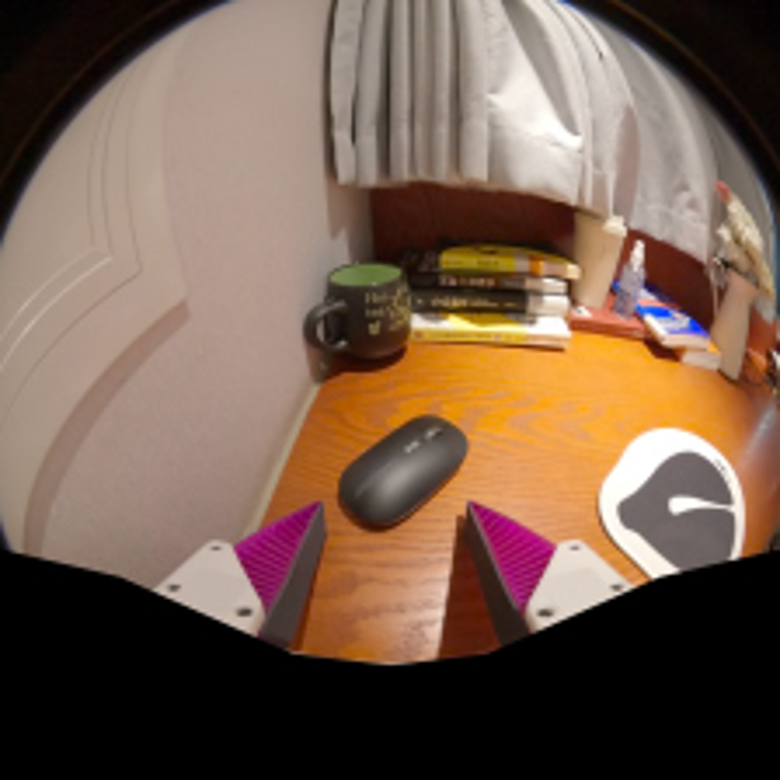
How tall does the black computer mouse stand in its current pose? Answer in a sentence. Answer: As it sits, the black computer mouse is 0.031 meters tall.
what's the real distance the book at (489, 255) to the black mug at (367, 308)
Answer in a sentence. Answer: The estimated distance from the black mug at (367, 308) to the book at (489, 255) is 0.214 meters.
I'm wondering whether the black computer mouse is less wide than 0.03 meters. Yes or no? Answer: No
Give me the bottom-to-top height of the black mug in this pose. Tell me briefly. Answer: As it sits, the black mug is 0.101 meters tall.
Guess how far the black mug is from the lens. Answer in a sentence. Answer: From the lens, the black mug is about 0.287 meters away.
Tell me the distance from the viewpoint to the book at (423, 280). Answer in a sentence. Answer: The distance from the camera to the book at (423, 280) is 0.382 meters.
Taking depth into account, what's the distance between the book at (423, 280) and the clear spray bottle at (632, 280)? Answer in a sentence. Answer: The distance of the book at (423, 280) from the clear spray bottle at (632, 280) is about 0.339 meters.
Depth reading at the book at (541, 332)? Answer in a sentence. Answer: Relative to the camera, the book at (541, 332) sits at a depth of 0.345 meters.
